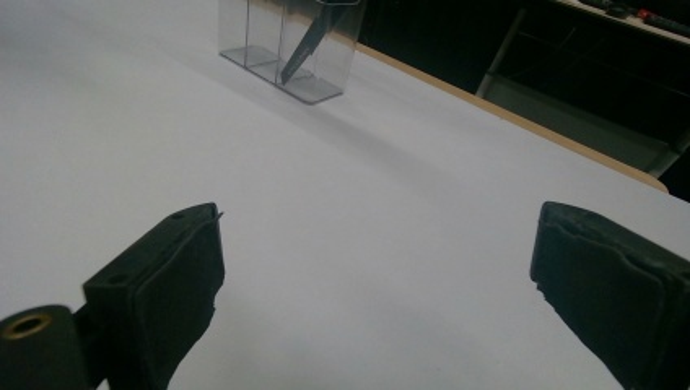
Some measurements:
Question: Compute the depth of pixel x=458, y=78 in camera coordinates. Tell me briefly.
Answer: Close to 66.1 inches.

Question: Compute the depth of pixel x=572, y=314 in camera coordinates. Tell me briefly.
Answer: 3.2 inches, roughly.

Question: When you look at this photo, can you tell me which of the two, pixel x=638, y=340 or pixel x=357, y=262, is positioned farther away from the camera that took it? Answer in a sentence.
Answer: I'd go with pixel x=357, y=262.

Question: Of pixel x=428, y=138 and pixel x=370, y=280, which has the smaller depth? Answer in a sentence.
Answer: Pretty sure it's pixel x=370, y=280.

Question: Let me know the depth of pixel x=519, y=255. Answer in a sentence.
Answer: The camera is 9.2 inches from pixel x=519, y=255.

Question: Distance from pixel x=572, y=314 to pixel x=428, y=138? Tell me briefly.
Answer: Around 10.5 inches, point to point.

